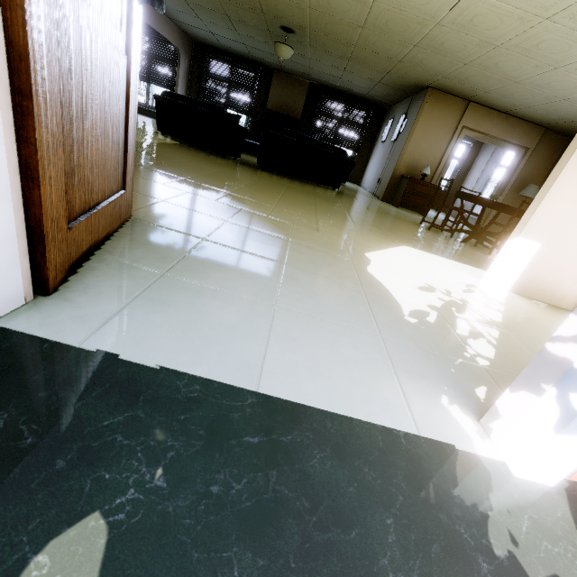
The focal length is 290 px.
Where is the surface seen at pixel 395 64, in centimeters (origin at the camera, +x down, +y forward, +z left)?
(-493, 635, -235)

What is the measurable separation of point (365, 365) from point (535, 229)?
256 cm

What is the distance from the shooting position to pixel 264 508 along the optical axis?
0.57 meters

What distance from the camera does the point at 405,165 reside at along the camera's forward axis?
775cm

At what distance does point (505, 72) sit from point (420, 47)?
5.09ft

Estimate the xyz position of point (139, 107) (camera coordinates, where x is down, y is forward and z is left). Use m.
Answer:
(-6.95, 11.09, 5.74)

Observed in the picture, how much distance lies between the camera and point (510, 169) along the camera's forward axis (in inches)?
300

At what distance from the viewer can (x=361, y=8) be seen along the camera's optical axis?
4.57 m

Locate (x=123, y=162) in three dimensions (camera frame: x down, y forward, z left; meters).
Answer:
(-0.63, 1.45, 0.83)

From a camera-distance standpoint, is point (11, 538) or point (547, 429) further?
point (547, 429)

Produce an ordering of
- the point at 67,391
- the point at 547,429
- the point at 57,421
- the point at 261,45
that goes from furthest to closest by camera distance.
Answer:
the point at 261,45 → the point at 547,429 → the point at 67,391 → the point at 57,421

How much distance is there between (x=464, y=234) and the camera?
21.5 feet

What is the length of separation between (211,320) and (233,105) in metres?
12.2

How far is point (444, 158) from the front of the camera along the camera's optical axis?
24.9ft

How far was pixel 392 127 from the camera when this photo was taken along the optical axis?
30.3ft

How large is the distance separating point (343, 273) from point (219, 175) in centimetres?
283

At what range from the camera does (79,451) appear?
563 mm

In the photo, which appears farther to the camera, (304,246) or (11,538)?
(304,246)

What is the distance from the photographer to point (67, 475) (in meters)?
0.52

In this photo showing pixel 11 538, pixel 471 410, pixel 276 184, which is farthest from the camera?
pixel 276 184

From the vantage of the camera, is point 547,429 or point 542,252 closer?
point 547,429

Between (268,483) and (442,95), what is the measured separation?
9058 mm

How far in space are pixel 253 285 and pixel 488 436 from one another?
106cm
